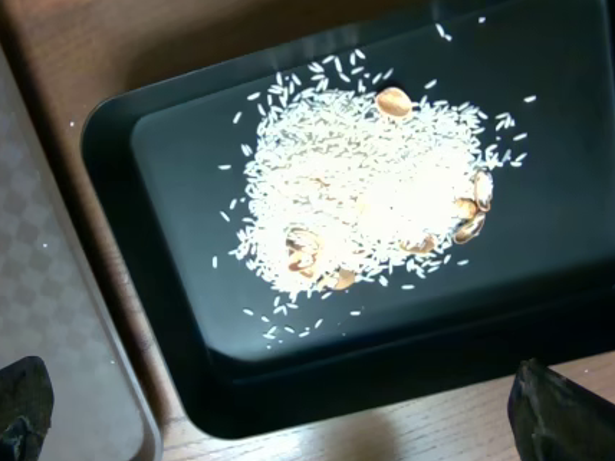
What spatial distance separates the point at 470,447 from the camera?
301 millimetres

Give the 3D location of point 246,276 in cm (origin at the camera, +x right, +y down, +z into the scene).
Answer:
(-3.5, 2.6, 26.3)

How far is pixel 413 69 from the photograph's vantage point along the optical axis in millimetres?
237

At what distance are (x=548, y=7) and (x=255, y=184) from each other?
0.167 metres

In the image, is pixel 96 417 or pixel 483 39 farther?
pixel 96 417

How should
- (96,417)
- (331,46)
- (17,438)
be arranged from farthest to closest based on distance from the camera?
(96,417) → (331,46) → (17,438)

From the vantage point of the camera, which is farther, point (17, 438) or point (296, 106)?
point (296, 106)

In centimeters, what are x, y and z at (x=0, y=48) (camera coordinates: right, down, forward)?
(-15.6, -9.3, 22.4)

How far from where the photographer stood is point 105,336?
0.884 feet

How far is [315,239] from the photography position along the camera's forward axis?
10.15 inches

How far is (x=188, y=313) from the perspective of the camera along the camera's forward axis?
265 millimetres

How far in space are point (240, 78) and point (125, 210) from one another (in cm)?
8.7

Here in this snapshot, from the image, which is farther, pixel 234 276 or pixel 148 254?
pixel 234 276

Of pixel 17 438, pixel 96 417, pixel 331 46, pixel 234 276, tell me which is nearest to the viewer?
pixel 17 438

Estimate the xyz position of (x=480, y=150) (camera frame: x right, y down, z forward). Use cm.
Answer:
(9.0, -4.2, 24.9)

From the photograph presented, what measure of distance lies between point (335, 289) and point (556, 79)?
0.513 feet

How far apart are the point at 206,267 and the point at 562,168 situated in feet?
0.652

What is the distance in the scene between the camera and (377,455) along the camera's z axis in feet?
0.987

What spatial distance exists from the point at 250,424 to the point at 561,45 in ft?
0.828

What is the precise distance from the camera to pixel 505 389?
0.953 feet

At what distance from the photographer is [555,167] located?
0.254m

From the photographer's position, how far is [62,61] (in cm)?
23.1

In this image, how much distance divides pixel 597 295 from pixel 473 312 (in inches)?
2.72
